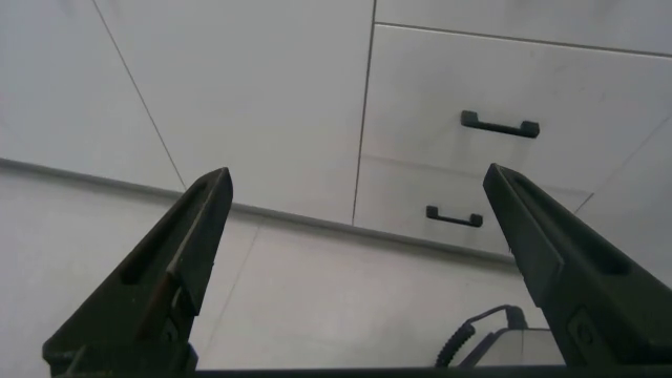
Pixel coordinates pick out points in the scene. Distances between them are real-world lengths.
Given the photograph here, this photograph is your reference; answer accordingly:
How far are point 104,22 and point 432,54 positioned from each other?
0.462 meters

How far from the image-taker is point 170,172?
724 mm

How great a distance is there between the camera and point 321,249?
0.797 meters

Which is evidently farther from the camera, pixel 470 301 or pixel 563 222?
pixel 470 301

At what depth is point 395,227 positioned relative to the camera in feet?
2.314

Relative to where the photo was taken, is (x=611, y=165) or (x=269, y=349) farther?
(x=269, y=349)

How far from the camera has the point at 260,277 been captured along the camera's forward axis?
29.59 inches

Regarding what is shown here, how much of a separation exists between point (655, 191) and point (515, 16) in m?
0.380

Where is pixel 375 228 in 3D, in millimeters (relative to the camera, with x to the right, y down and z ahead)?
(87, 72, 720)

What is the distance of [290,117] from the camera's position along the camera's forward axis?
1.793 feet

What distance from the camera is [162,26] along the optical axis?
0.470 metres

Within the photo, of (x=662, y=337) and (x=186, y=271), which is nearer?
(x=662, y=337)

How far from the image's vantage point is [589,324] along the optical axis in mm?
79

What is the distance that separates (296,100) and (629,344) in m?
0.498

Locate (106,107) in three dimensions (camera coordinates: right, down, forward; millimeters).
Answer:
(-412, -157, 613)

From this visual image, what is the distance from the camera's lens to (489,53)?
0.408 metres

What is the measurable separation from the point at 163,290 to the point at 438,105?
0.460m

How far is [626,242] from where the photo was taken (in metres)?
0.607

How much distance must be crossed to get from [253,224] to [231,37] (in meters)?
0.474

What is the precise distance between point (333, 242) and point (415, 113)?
16.10 inches

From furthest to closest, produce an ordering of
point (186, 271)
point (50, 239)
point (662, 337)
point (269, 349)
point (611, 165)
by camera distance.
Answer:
point (50, 239), point (269, 349), point (611, 165), point (186, 271), point (662, 337)

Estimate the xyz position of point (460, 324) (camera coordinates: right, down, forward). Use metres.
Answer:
(0.264, 0.273, 0.706)

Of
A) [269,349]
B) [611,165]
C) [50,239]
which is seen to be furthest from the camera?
[50,239]
